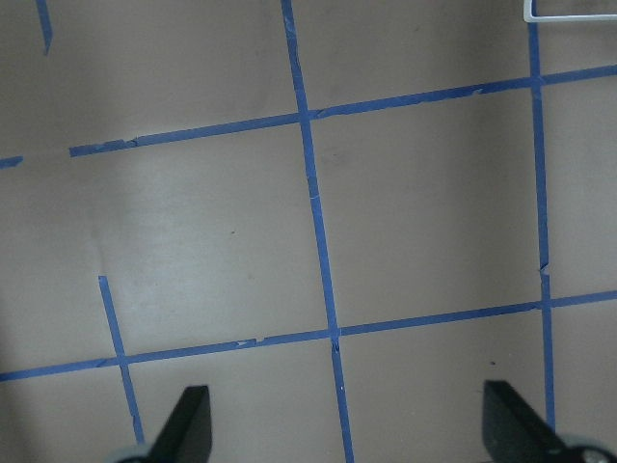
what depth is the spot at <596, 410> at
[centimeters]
Roughly 52.2 centimeters from the viewpoint.

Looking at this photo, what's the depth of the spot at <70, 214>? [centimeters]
About 48.5 centimeters.

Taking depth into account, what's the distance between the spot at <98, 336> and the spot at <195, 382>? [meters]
I get 0.122 meters.

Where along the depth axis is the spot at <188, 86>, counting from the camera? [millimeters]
I'd estimate 459 millimeters.

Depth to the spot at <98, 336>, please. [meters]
Roughly 0.511 meters.

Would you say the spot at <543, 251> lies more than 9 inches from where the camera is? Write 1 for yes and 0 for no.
1

